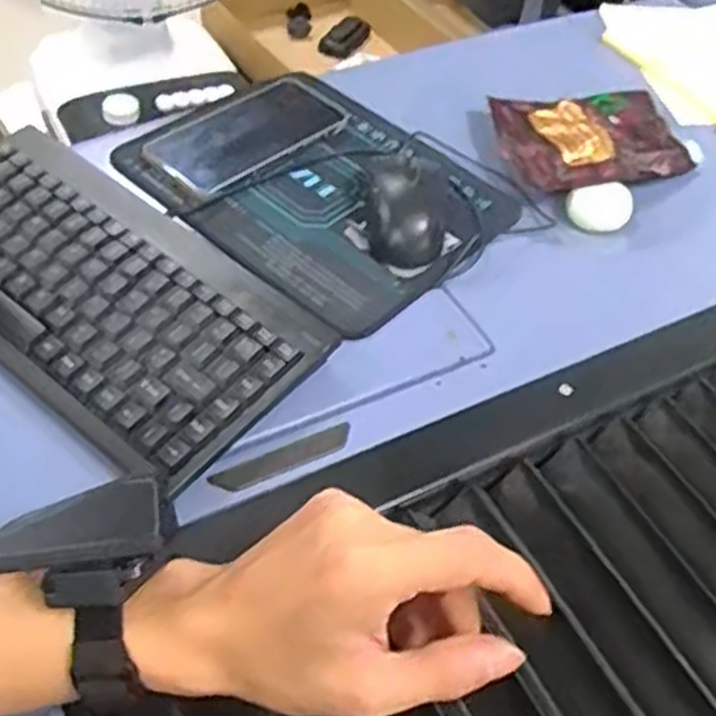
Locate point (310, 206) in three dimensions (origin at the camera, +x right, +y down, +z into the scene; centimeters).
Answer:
(-3.6, -11.2, 59.3)

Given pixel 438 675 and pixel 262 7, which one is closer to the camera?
pixel 438 675

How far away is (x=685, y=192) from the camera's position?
0.684m

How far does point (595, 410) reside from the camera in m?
0.515

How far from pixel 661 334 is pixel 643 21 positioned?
0.428 m

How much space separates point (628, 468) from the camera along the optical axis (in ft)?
1.634

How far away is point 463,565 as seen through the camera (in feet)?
0.985

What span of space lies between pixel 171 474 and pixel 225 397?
0.054 m

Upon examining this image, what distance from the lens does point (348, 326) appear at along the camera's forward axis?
522mm

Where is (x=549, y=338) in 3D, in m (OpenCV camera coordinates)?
(0.126, -0.014, 0.544)

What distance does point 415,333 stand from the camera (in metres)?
0.529

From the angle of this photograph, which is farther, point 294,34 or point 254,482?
point 294,34

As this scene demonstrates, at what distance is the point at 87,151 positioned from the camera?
1.949 ft

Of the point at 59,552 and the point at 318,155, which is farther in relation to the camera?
the point at 318,155

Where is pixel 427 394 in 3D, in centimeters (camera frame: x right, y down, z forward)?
(4.2, 2.2, 50.0)

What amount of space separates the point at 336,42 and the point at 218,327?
37.11 inches

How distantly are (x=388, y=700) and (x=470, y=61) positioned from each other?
1.966ft

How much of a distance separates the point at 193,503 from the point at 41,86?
0.839 meters

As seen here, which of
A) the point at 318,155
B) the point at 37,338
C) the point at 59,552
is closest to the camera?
the point at 59,552

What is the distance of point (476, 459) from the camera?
0.477 meters

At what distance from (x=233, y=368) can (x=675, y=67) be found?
0.580 meters

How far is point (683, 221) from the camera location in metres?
0.666

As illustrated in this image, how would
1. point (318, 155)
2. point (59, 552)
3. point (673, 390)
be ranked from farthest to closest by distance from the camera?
point (318, 155), point (673, 390), point (59, 552)
